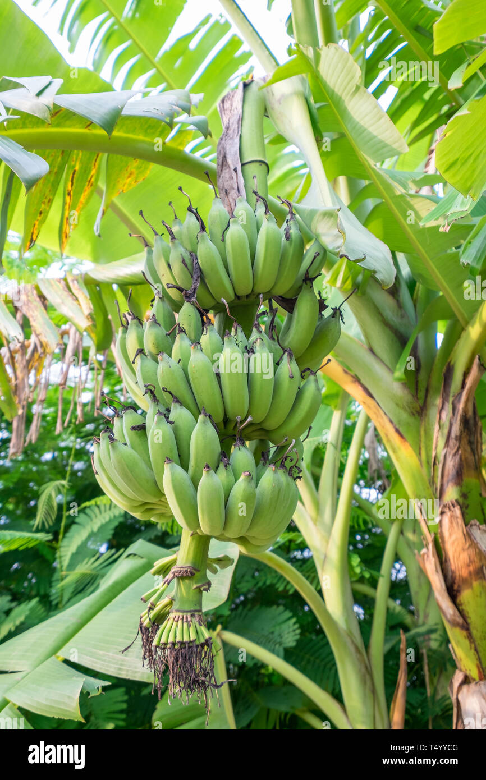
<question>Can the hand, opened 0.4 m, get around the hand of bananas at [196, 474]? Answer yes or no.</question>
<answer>yes</answer>
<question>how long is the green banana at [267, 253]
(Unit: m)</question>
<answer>around 0.128 m</answer>
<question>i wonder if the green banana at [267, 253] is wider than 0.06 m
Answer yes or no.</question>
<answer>no</answer>
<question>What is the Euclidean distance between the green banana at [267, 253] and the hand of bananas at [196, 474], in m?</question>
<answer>around 0.318 m</answer>
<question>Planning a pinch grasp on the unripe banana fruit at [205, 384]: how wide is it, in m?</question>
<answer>around 0.034 m</answer>
